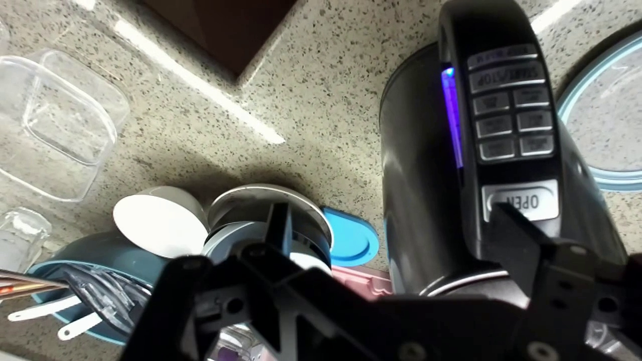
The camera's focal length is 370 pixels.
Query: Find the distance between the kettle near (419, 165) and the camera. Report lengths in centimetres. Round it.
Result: around 24 centimeters
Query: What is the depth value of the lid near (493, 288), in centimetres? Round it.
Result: around 18 centimeters
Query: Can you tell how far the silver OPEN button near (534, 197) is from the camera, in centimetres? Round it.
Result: around 16 centimeters
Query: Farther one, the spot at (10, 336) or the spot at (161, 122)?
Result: the spot at (10, 336)
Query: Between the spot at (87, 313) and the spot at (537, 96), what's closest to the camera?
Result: the spot at (537, 96)
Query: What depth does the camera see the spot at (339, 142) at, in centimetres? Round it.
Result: around 43 centimeters
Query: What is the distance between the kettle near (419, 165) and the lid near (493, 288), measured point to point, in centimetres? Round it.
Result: around 9 centimeters
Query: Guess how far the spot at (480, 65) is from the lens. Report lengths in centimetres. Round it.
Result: around 16 centimeters
